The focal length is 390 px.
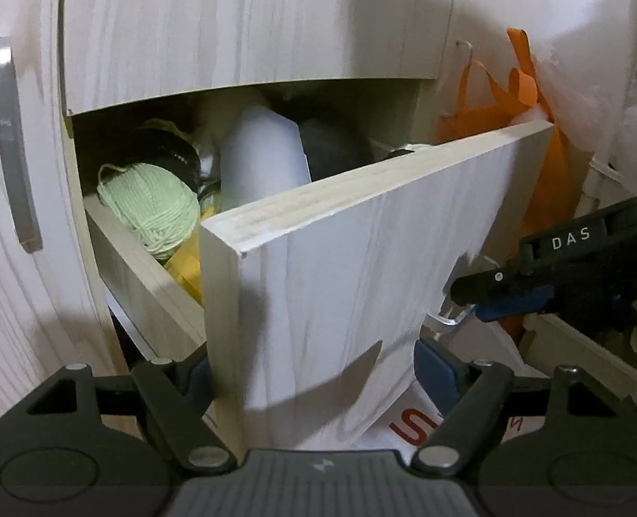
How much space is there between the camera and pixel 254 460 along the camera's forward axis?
6.2cm

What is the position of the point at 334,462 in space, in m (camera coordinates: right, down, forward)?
(0.003, 0.036, 0.062)

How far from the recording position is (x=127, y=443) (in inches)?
2.40

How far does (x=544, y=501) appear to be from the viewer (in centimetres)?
4.3

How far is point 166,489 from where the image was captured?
5.0 cm

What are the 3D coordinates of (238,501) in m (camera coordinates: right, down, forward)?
(-0.012, 0.035, 0.049)

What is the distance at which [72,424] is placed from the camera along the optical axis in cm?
6.3

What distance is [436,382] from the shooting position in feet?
0.411

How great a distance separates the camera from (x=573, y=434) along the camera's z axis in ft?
0.193

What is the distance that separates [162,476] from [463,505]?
0.047 metres

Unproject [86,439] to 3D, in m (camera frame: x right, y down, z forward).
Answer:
(-0.044, 0.033, 0.059)

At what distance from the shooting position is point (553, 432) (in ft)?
0.203

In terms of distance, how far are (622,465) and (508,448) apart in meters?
0.024

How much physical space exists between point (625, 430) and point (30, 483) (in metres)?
0.113

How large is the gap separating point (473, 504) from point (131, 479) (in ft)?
0.175

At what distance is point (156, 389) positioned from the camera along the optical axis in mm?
90
